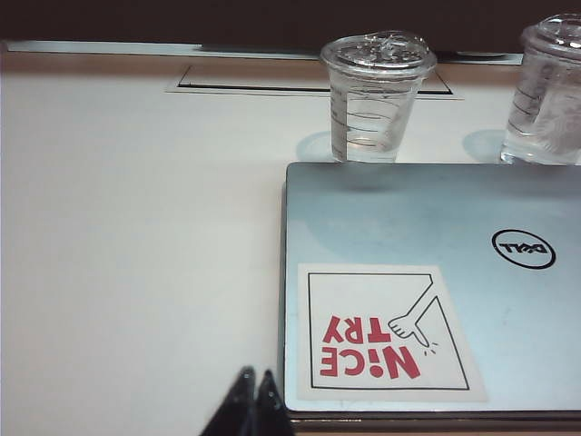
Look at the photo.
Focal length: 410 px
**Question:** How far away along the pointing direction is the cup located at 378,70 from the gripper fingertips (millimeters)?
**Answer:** 266 millimetres

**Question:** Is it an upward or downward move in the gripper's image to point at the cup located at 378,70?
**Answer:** up

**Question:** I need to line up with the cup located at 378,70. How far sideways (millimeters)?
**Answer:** 67 millimetres to the right

